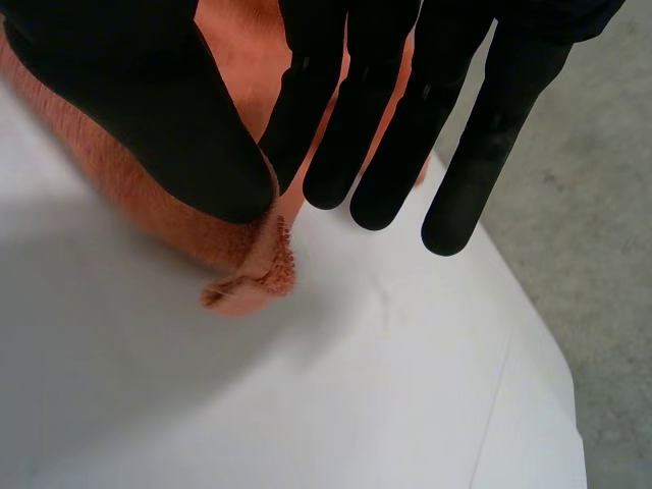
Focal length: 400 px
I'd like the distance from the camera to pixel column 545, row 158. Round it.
It's about 52 centimeters away.

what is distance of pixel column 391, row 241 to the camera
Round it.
Somewhere near 29 centimeters.

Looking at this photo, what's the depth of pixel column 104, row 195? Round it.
14 centimeters from the camera.

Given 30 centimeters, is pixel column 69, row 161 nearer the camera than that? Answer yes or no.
yes

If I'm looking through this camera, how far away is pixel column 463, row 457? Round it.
Its depth is about 24 centimeters.

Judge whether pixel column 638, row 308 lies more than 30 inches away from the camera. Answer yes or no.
no

